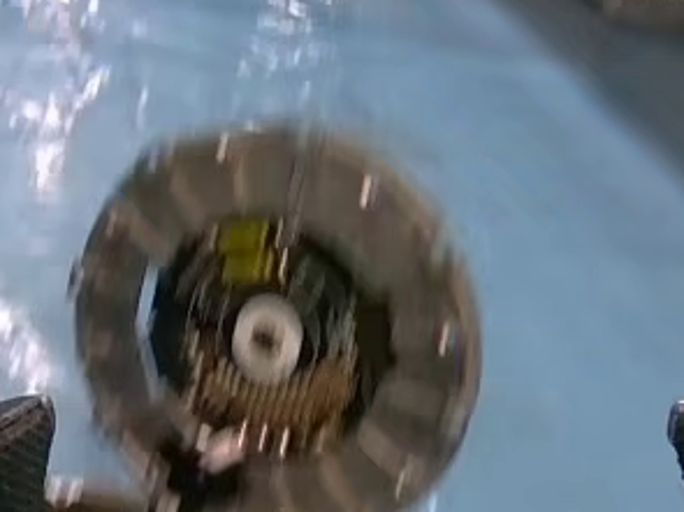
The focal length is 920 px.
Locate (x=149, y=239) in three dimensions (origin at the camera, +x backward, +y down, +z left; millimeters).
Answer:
(-196, -3, 42)

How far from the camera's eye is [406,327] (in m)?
0.183

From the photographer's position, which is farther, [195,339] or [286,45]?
[286,45]

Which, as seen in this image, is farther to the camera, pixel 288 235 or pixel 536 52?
pixel 536 52

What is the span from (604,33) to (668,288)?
1.480 ft

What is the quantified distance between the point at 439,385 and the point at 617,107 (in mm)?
509

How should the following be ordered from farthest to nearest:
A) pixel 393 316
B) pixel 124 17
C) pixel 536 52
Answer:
pixel 536 52 > pixel 124 17 > pixel 393 316

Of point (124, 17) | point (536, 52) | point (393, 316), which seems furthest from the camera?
point (536, 52)

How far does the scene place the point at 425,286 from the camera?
18.0 cm

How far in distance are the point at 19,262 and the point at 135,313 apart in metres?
0.141

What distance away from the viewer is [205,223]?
192 mm

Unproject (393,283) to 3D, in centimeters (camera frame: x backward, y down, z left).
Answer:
(-18.2, 0.6, -1.0)

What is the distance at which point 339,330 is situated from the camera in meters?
0.190

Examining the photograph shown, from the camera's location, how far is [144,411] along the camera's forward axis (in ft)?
0.664

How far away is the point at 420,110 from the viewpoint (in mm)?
545

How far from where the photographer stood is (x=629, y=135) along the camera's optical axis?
599 mm

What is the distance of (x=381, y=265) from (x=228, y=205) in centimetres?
3.4

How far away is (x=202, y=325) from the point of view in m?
0.199

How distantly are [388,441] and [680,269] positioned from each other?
30.1 centimetres

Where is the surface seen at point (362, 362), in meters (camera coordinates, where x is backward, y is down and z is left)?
(-0.189, 0.022, -0.004)

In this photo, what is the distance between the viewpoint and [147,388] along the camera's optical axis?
20.2 centimetres
